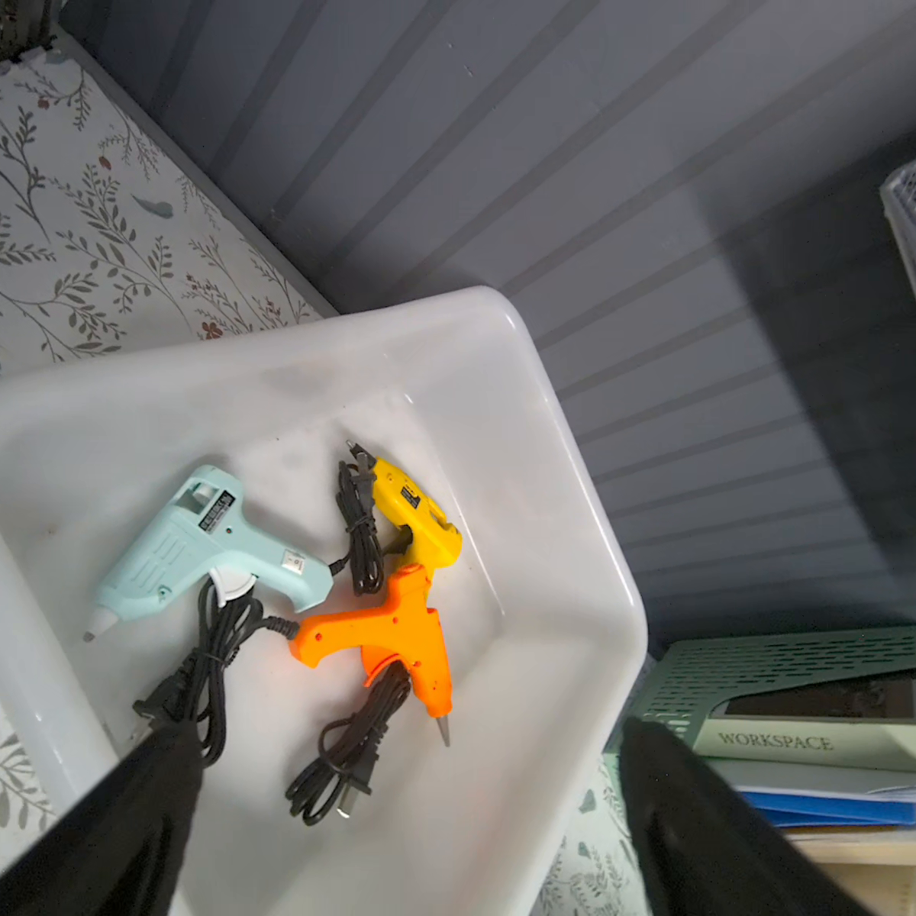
To pan the camera from the pale blue glue gun at pixel (198, 539) toward the orange glue gun at pixel (396, 631), which way should it turn, left or right?
Answer:
right
A vertical partition drawn in the image halfway between the orange glue gun at pixel (396, 631) and the pale blue glue gun at pixel (198, 539) splits the picture in two. Which part holds the pale blue glue gun at pixel (198, 539): left or right?
Answer:
left
